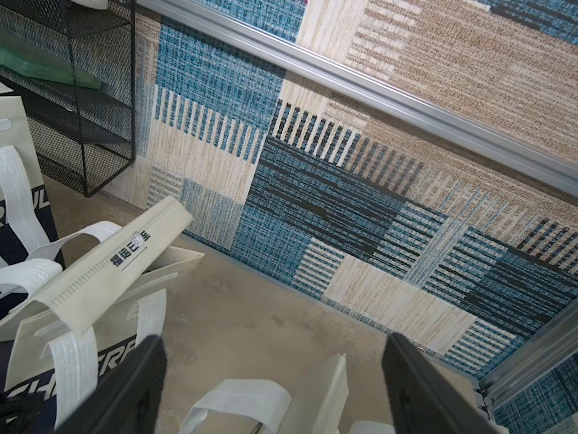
[INFO] gripper tip distance to the white strap handle near (256,398): 14.1 cm
